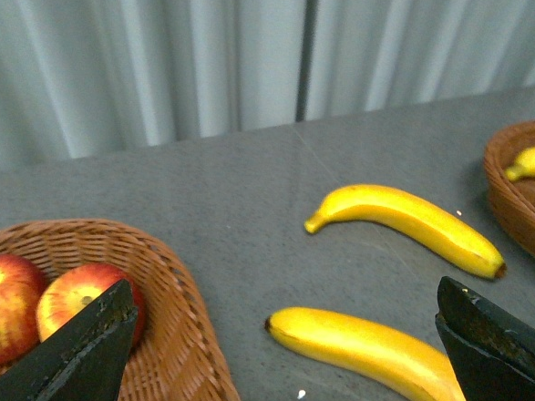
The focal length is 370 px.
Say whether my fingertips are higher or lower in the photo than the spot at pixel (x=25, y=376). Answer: higher
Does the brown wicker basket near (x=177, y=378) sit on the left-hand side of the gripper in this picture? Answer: yep
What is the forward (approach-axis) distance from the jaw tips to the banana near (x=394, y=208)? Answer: 25.7 cm
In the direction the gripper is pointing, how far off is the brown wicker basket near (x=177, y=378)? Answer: 7.8 cm
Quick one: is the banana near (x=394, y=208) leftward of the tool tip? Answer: nope
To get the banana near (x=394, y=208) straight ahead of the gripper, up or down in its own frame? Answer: down
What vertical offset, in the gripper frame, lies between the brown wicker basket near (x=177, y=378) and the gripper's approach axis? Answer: down by 15.6 cm
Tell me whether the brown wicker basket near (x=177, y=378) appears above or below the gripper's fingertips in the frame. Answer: below
